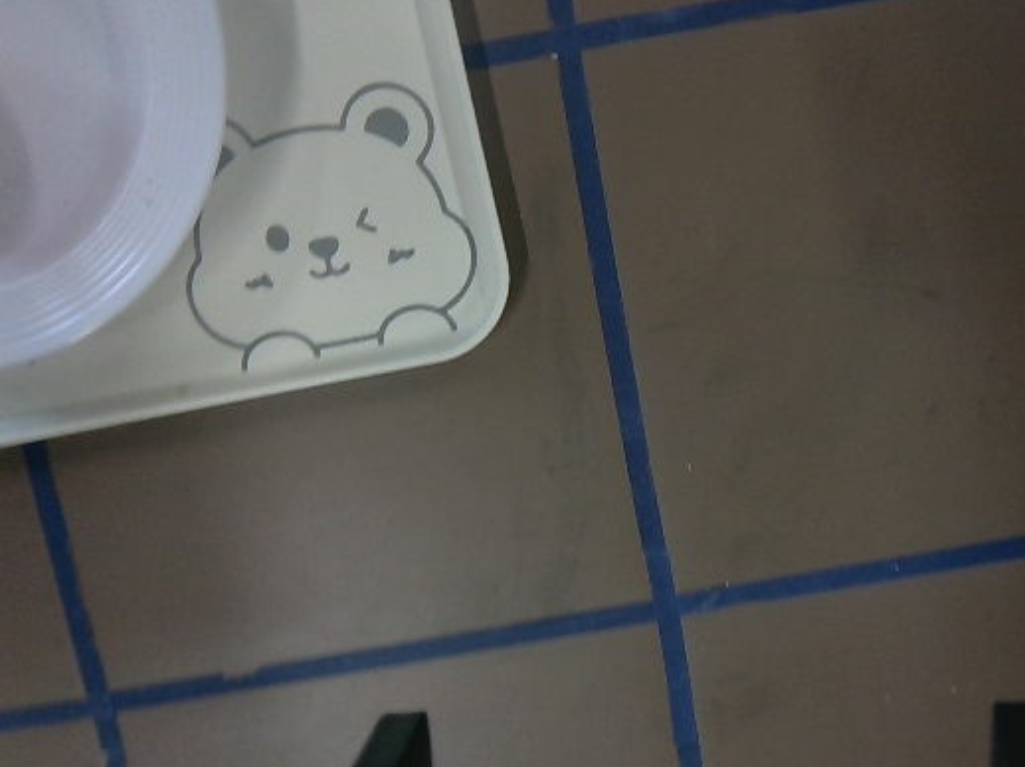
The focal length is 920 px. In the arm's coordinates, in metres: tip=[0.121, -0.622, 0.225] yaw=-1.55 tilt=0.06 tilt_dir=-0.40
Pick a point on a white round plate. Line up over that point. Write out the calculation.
White round plate: at (111, 46)
Going straight down, the gripper lands at: (655, 504)
Error right in the image ≈ -0.207 m
Error up in the image ≈ 0.187 m
Image right, in the arm's axes = (cos(yaw), sin(yaw)) = (cos(-1.55), sin(-1.55)) = (0.021, -1.000)
Image up, in the arm's axes = (-sin(yaw), cos(yaw)) = (1.000, 0.021)
Move = error right × image right + error up × image up = -0.207 × (0.021, -1.000) + 0.187 × (1.000, 0.021) = (0.183, 0.211) m
New position = tip + move = (0.121, -0.622) + (0.183, 0.211) = (0.304, -0.411) m
Distance to move = √(0.183² + 0.211²) = 0.279 m
Lined up to begin with (within 0.02 m)? 0.279 ≥ 0.02, so no
